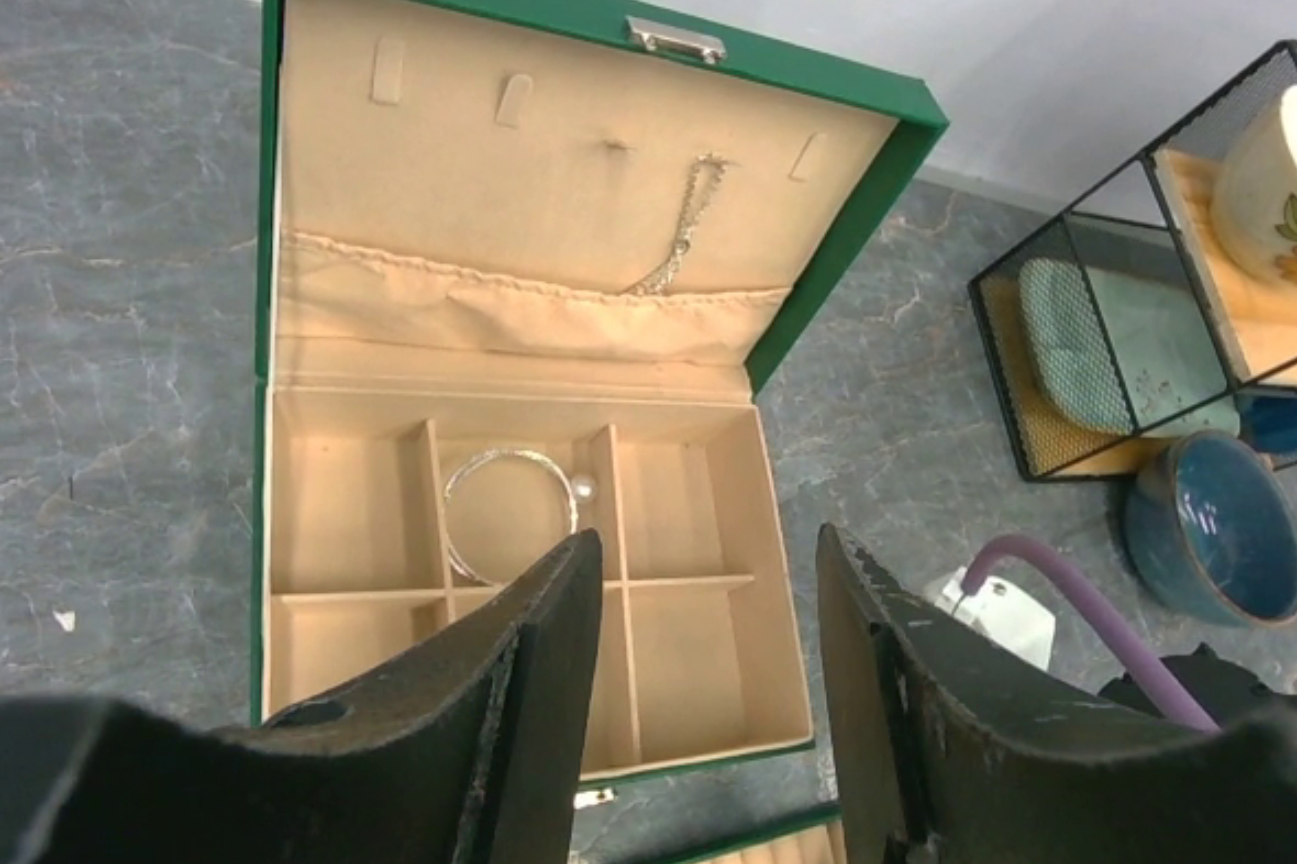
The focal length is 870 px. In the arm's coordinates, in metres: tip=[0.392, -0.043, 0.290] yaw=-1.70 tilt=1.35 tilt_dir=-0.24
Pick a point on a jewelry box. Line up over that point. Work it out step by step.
Jewelry box: at (563, 209)
Where the gripper would land: (438, 729)
Error right in the picture ≈ 0.000 m
Error up in the picture ≈ 0.174 m
Picture right, in the arm's axes = (cos(yaw), sin(yaw)) = (cos(-1.70), sin(-1.70)) = (-0.129, -0.992)
Picture up, in the arm's axes = (-sin(yaw), cos(yaw)) = (0.992, -0.129)
Move = error right * picture right + error up * picture up = 0.000 * (-0.129, -0.992) + 0.174 * (0.992, -0.129) = (0.173, -0.022) m
New position = tip + move = (0.392, -0.043) + (0.173, -0.022) = (0.565, -0.065) m
Distance to move = sqrt(0.173^2 + (-0.022)^2) = 0.174 m
Lined up before moving (within 0.02 m)? 0.174 >= 0.02, so no
